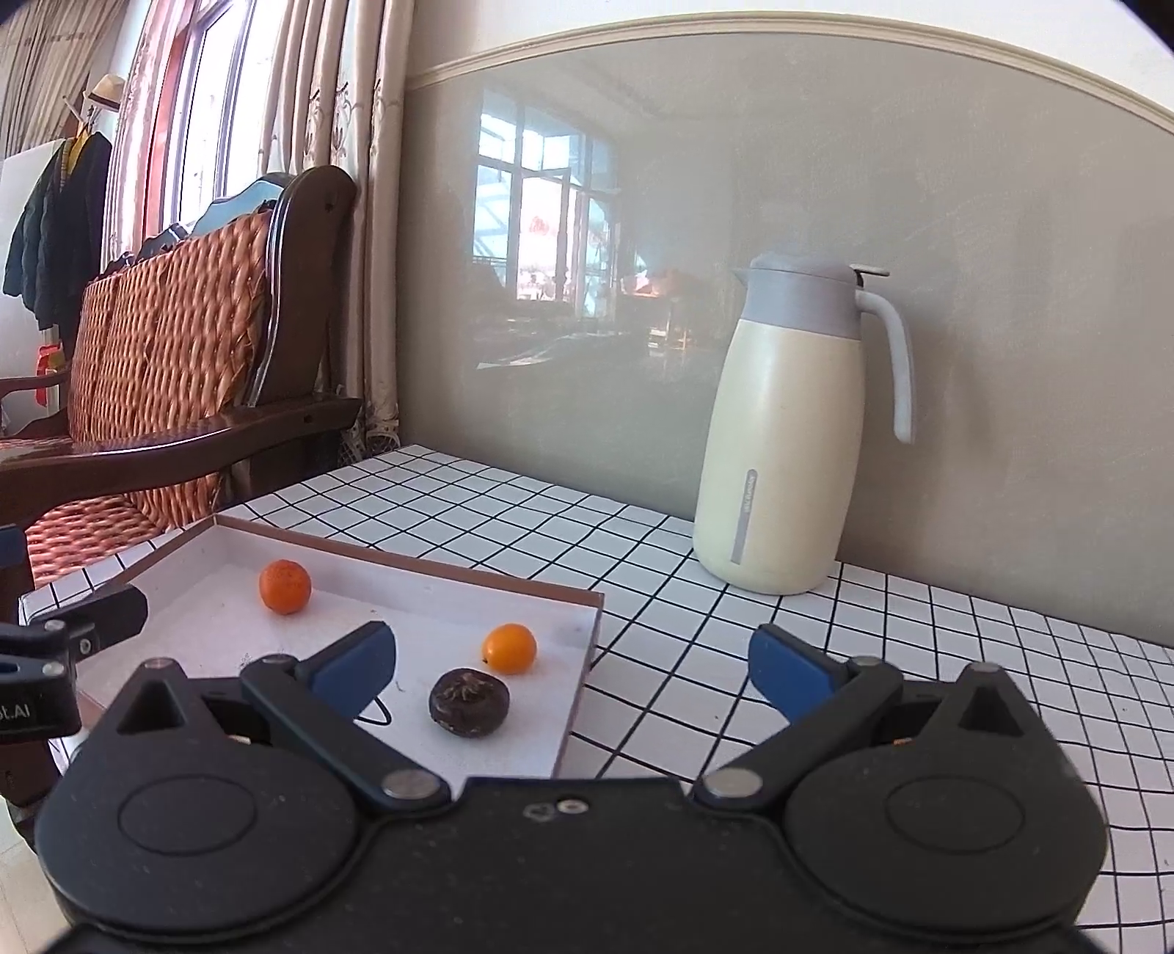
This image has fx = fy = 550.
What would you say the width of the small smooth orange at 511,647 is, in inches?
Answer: roughly 1.3 in
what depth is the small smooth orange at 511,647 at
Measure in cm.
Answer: roughly 32.7 cm
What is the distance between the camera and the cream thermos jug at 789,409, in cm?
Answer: roughly 39.4 cm
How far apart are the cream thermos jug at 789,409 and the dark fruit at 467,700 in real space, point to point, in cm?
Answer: roughly 30.7 cm
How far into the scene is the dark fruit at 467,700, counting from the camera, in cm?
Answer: roughly 27.6 cm
